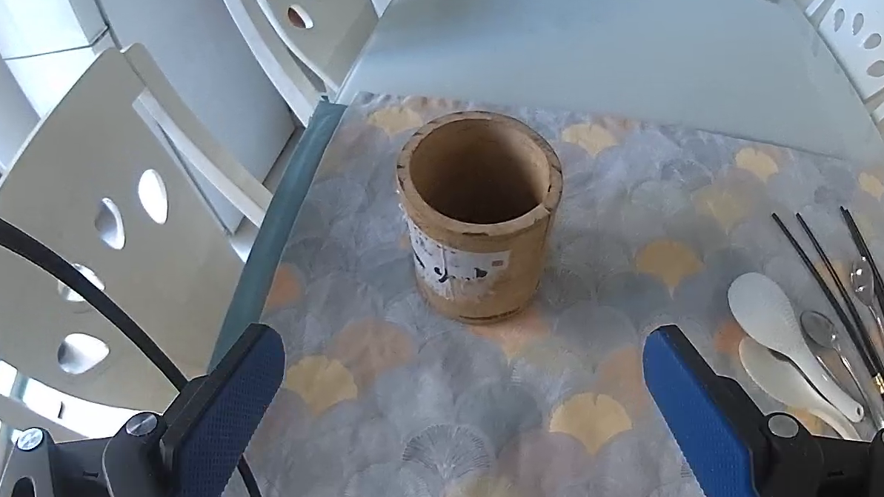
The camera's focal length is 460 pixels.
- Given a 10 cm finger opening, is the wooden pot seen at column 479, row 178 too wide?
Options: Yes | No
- No
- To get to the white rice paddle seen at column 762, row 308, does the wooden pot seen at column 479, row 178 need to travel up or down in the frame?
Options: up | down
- down
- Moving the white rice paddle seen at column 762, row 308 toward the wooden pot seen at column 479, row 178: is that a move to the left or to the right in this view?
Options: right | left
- left
